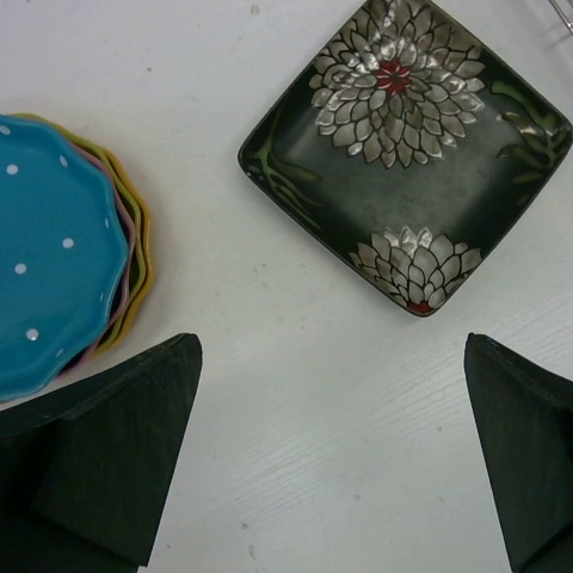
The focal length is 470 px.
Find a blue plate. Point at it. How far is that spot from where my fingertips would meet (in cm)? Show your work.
Where the fingertips would meet: pixel (331, 344), depth ≈ 14.9 cm
Blue plate: pixel (44, 241), depth ≈ 30.5 cm
Forward = object depth - fingertip depth = 30.5 - 14.9 = 15.6 cm
Right of the fingertips ≈ -19.6 cm
Down from the fingertips ≈ -5.0 cm
Total distance = sqrt(forward^2 + right^2 + down^2) = sqrt(15.6^2 + (-19.6)^2 + (-5.0)^2) = 25.5 cm
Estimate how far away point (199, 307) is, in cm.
36.7
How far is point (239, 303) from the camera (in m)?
0.369
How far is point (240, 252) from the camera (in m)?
0.369
